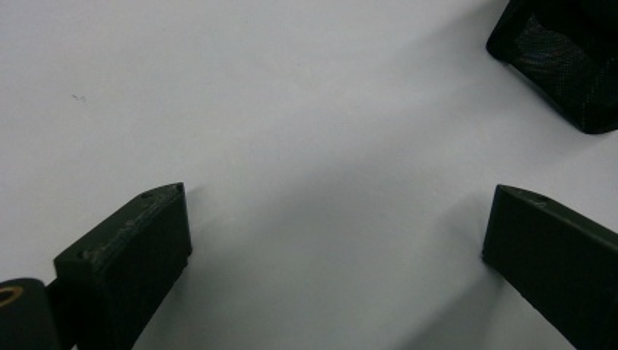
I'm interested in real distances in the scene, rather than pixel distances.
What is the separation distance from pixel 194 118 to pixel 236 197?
38 mm

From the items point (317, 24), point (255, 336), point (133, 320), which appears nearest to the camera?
point (133, 320)

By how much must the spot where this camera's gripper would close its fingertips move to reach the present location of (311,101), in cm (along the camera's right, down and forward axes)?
(-0.9, -3.6, 1.3)

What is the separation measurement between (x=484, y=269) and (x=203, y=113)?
0.370 ft

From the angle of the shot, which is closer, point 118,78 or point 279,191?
point 279,191

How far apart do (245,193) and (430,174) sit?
0.065 m

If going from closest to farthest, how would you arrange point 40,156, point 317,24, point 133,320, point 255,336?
point 133,320, point 255,336, point 40,156, point 317,24

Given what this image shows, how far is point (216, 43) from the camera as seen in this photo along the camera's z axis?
14.1 centimetres

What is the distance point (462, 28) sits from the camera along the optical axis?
0.471 ft

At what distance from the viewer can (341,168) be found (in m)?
0.112

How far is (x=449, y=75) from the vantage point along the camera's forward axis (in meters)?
0.131

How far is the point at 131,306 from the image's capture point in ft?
0.204

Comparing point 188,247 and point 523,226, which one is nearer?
point 523,226

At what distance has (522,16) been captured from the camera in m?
0.119

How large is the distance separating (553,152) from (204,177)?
12.6 cm

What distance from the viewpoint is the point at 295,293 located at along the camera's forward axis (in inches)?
3.70

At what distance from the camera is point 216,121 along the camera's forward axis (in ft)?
0.400

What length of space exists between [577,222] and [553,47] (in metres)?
0.085

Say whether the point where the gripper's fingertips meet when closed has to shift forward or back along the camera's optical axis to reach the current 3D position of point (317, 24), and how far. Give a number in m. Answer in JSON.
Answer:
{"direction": "forward", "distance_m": 0.033}

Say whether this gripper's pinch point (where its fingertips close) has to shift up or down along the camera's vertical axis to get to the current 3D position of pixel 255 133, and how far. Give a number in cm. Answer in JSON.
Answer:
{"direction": "up", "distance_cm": 2.2}

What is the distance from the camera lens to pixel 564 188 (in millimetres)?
106

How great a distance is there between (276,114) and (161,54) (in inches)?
2.45

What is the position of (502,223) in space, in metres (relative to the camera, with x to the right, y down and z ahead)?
(0.048, 0.012, 0.078)

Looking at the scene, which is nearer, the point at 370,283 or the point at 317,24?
the point at 370,283

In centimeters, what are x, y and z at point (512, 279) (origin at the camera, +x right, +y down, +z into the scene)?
(4.9, 2.5, 7.5)

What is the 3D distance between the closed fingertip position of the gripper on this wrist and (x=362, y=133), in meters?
0.025

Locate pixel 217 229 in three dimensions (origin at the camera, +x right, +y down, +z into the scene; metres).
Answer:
(-0.029, 0.018, 0.103)
